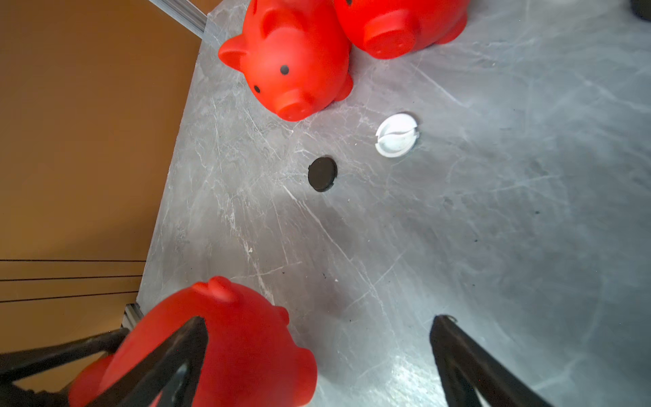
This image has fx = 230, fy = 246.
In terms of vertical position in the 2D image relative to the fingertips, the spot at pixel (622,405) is further down.
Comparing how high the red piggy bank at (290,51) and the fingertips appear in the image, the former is higher.
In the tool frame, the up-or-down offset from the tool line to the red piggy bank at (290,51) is 104mm up.
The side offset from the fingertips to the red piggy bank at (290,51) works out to 24mm left.
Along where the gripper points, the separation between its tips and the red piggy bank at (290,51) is 147mm.
